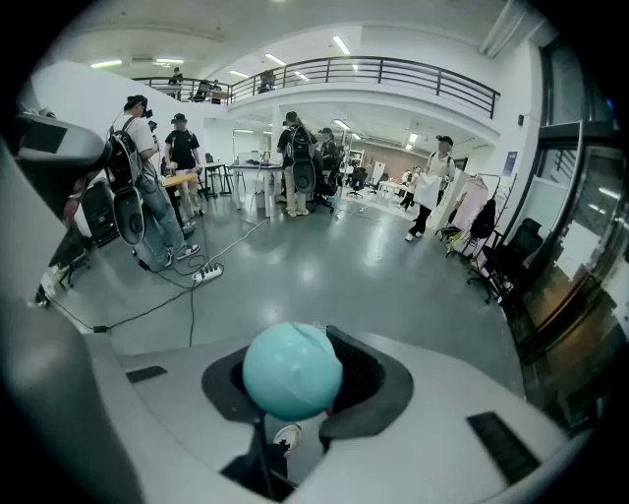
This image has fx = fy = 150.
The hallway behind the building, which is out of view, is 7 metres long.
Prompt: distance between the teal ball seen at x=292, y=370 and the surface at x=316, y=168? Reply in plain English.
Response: Straight-line distance, the teal ball seen at x=292, y=370 to the surface at x=316, y=168: 2.12 m.

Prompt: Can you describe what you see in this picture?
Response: A fisheye view shows a rounded teal object close to the camera, with several people standing around tables in a large room with a grey floor and a railed upper level.

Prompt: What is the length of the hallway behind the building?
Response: 7 metres

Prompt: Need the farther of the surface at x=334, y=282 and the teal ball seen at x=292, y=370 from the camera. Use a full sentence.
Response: Seen from the camera, of the surface at x=334, y=282 and the teal ball seen at x=292, y=370 the further one is the surface at x=334, y=282.

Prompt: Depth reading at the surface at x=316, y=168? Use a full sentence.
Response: Relative to the camera, the surface at x=316, y=168 sits at a depth of 1.83 m.

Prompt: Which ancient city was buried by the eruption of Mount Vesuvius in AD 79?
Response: The Roman city of Pompeii was buried by that eruption.

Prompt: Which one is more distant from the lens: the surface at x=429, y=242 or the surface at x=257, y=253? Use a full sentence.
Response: Looking at the surface at x=429, y=242 and the surface at x=257, y=253, the one further back is the surface at x=429, y=242.

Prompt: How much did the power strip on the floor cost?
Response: Can't tell from the photo.

